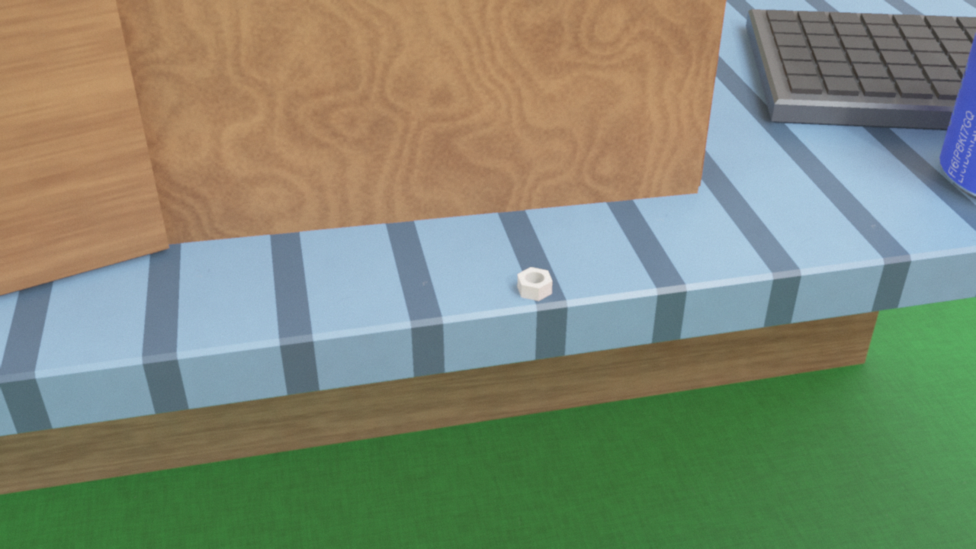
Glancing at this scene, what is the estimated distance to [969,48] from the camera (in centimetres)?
59.3

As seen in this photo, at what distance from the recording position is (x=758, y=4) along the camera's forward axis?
0.69 meters

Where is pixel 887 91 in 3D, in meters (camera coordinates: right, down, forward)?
(0.211, -0.097, 0.548)

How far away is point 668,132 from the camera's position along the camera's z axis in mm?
474

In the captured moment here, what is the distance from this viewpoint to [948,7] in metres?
0.69

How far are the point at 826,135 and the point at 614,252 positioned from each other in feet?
0.53

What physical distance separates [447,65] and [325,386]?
143 mm

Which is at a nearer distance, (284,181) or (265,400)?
(284,181)

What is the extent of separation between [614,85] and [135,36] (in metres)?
0.20

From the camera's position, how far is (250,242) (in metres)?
0.46

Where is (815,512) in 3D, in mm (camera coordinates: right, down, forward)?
(465, 337, 1474)

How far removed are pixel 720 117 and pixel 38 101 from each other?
340 mm

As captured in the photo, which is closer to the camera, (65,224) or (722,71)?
(65,224)

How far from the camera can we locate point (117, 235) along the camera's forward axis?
438 millimetres

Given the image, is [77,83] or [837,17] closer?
[77,83]

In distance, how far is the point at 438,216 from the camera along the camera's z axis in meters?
0.48

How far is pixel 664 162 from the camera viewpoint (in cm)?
48.3
